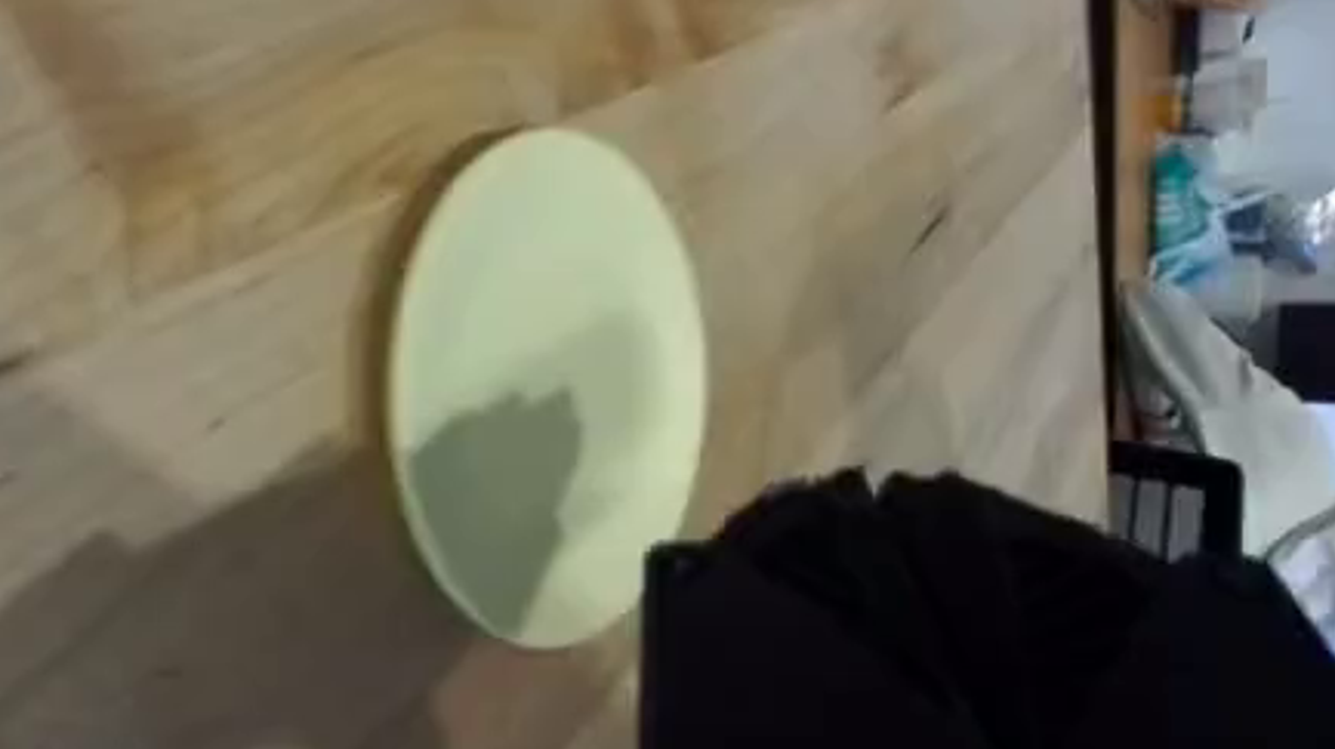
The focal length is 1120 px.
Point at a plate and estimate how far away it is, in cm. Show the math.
Position in the image: (550, 374)
Endpoints: (547, 127), (547, 648)
Apparent span = 648 - 127 = 521 px
Actual span: about 11.3 cm
Depth = focal length * actual span / apparent span = 1120 * 11.3 / 521 = 24.3 cm
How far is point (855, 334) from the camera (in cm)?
41.1
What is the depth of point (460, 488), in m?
0.223
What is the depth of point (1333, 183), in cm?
196.4
